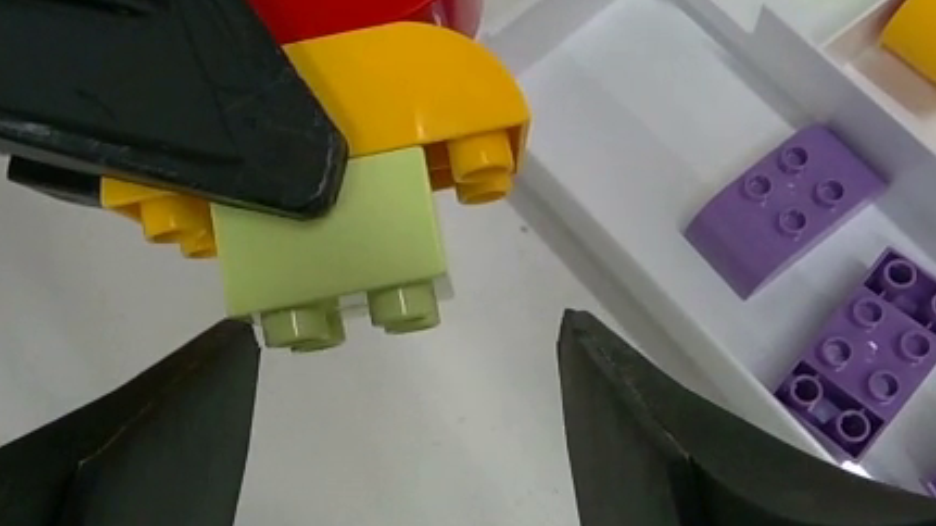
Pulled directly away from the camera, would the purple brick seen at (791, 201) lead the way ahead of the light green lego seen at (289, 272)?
Yes
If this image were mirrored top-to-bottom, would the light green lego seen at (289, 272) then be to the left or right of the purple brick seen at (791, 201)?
Left
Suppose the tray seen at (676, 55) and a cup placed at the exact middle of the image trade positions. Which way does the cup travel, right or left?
Right
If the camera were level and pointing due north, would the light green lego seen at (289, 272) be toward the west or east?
West
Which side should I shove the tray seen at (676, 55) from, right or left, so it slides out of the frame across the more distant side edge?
Right
